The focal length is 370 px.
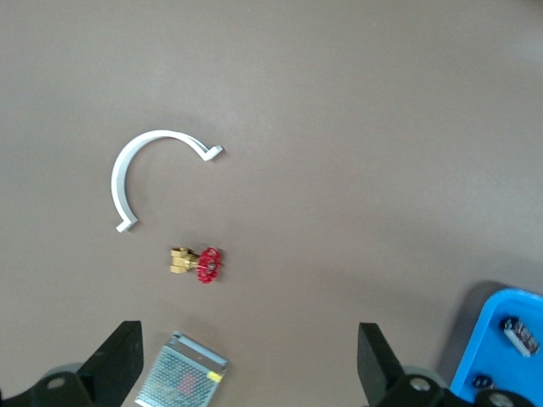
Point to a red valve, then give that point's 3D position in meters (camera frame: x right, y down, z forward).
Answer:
(197, 262), at (-0.109, 0.088, 0.542)

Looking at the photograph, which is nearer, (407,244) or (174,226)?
(407,244)

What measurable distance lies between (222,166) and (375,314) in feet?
1.041

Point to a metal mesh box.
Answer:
[181,383]

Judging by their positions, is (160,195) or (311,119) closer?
(311,119)

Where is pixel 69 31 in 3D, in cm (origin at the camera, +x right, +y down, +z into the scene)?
(-30.6, -26.0, 55.1)

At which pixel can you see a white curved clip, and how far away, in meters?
(121, 168), 0.547 meters

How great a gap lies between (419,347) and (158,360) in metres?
0.393

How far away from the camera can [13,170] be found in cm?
58.6

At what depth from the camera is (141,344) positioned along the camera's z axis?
0.154m

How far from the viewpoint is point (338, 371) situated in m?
0.559

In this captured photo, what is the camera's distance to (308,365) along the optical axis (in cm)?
56.3

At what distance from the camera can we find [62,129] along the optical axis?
0.569 metres

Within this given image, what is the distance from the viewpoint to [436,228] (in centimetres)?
51.9

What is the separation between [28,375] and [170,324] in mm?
278

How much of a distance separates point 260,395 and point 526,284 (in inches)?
16.89

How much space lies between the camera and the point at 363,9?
1.637ft

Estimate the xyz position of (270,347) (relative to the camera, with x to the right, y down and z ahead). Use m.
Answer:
(-0.001, 0.223, 0.567)

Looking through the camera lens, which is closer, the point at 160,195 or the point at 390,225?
the point at 390,225

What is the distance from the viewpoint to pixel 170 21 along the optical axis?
531 mm
